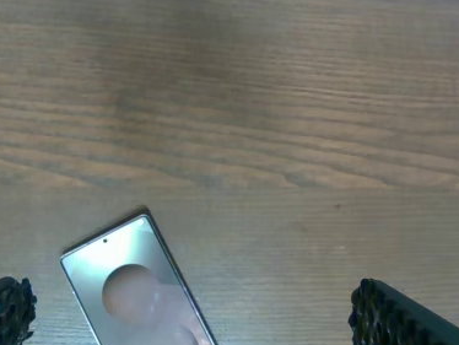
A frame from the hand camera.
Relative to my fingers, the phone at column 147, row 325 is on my left.
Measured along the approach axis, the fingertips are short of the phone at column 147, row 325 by 15.4 cm.
